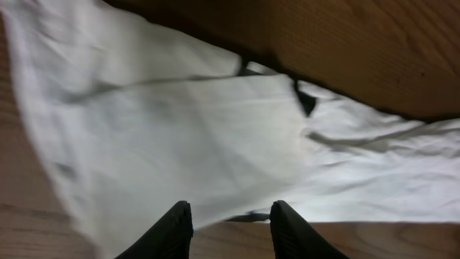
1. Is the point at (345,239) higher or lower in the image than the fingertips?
Lower.
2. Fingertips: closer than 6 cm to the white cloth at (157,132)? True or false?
False.
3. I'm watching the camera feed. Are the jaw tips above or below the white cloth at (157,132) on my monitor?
Below.
